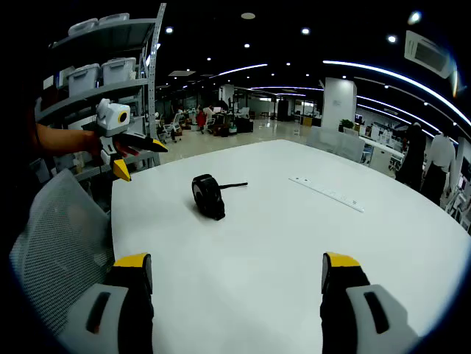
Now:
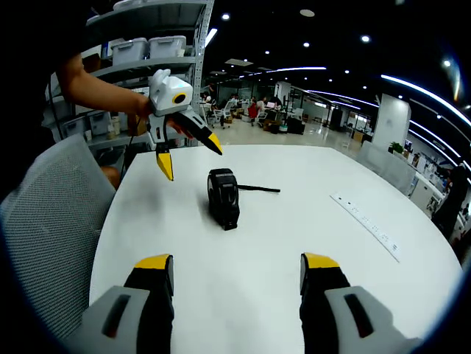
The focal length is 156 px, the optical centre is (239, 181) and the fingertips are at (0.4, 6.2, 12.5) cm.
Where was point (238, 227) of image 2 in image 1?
[226, 215]
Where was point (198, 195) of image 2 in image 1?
[185, 200]
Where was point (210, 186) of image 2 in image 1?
[197, 190]
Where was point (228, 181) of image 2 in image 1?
[211, 182]
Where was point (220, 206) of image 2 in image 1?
[208, 203]
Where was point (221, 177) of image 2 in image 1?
[205, 181]
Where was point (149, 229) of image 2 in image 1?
[152, 239]
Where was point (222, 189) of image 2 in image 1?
[209, 189]
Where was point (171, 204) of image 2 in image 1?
[165, 213]
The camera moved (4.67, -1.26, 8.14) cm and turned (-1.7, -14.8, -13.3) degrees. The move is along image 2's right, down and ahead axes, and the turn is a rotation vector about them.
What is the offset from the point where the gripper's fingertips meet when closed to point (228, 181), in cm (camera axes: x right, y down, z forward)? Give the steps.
Match in image 1: (211, 182)
Lens distortion: small
Corrected for the turn = (211, 182) rotated by (1.7, 14.8, 13.3) degrees = (252, 176)
Shift in x = 252 − 228 = 24 px
Pixels from centre = 252 − 239 = 13 px
Depth = (focal length × move right − pixels from centre × move ahead) / shift = (156 × 4.67 − 13 × 8.14) / 24 = (728.52 − 105.82) / 24 = 622.7 / 24 = 25.9 cm
Right of the camera = (x − centre x) × depth / focal length = (228 − 239) × 25.9 / 156 = -1.8 cm
Down from the camera = (y − centre y) × depth / focal length = (181 − 181) × 25.9 / 156 = 0.0 cm
From the fingertips = (right, down, depth) − fingertips = (-1.8, 0.0, 25.9) − (0.4, 6.2, 12.5) = (-2.2, -6.2, 13.4) cm
If I closed now, would that point be between the fingertips? no
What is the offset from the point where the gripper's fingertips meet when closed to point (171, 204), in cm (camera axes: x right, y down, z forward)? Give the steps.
Match in image 1: (165, 213)
Lens distortion: too large to triangulate
Depth ≈ 31.2 cm
Right of the camera ≈ -14.6 cm
Down from the camera ≈ 4.9 cm
From the fingertips = (right, down, depth) − fingertips = (-14.6, 4.9, 31.2) − (0.4, 6.2, 12.5) = (-15.0, -1.3, 18.7) cm
If I closed now, would that point be between the fingertips? no
